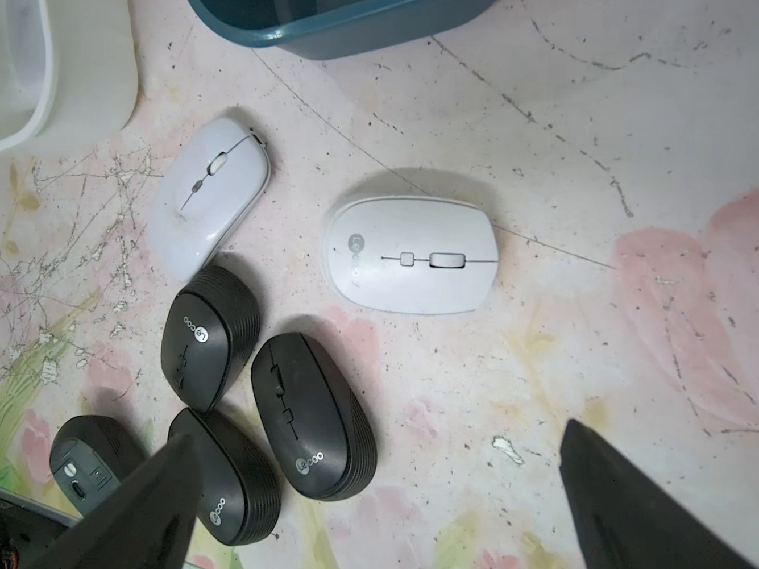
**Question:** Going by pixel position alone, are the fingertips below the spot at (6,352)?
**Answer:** Yes.

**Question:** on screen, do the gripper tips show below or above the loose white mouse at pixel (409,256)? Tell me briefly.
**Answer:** In the picture, the gripper tips are below the loose white mouse at pixel (409,256).

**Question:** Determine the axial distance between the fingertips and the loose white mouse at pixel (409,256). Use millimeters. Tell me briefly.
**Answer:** Approximately 100 mm.

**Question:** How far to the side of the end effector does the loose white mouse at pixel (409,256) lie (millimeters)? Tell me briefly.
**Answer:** Looks like 14 mm to the right.

